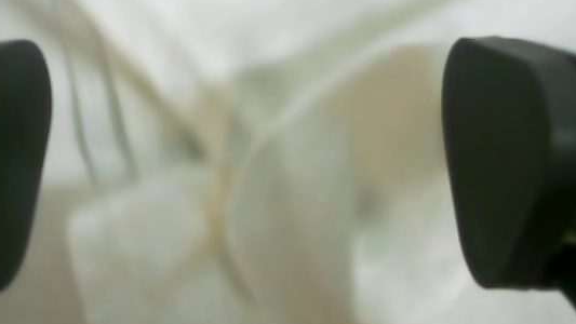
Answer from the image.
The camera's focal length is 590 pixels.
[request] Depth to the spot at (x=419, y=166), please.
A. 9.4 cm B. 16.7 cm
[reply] B. 16.7 cm
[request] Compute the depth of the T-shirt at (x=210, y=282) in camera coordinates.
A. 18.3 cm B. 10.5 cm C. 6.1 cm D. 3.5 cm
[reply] A. 18.3 cm
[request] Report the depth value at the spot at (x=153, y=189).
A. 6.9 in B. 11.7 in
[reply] A. 6.9 in
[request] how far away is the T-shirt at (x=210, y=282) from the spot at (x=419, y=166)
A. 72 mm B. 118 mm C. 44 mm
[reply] A. 72 mm
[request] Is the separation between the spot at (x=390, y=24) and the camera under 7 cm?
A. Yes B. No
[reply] B. No
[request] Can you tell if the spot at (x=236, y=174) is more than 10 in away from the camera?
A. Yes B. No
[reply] B. No
